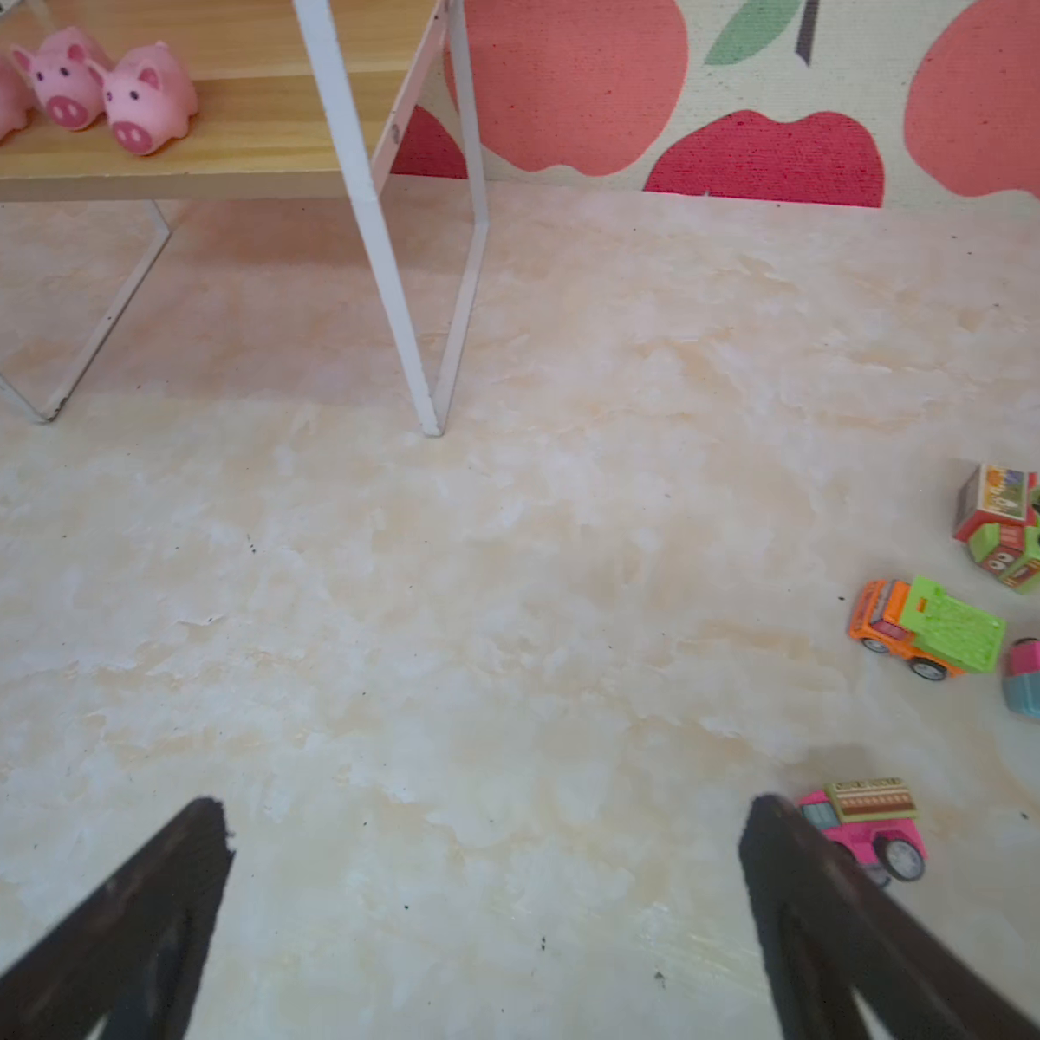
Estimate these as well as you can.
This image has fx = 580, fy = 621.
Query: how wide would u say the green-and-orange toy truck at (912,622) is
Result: 35 millimetres
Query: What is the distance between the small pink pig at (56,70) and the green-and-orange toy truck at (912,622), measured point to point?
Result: 442 millimetres
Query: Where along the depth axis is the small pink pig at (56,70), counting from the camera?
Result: 259 millimetres
